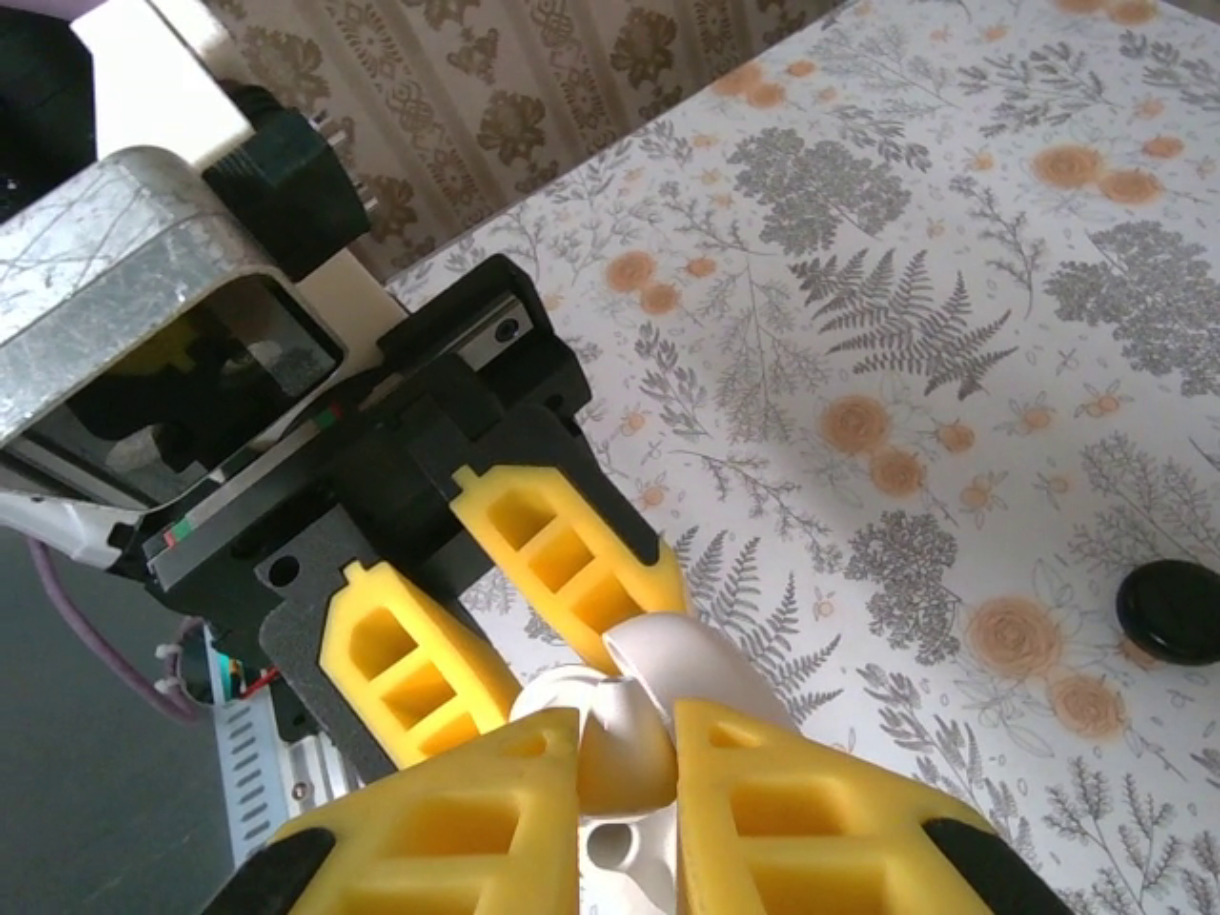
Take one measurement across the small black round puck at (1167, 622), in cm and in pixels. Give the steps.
Physical size ≈ 4.7 cm
Edge pixels: (1167, 559), (1167, 662)
Apparent size = 662 - 559 = 103 px
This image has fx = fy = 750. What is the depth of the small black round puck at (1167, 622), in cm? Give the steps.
Depth = focal length · physical size / apparent size = 750 · 4.7 / 103 = 34.2 cm
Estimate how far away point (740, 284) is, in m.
0.531
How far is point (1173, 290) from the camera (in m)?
0.429
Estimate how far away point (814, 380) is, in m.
0.474
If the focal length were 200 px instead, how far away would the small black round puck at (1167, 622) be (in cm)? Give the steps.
Depth = focal length · physical size / apparent size = 200 · 4.7 / 103 = 9.1 cm
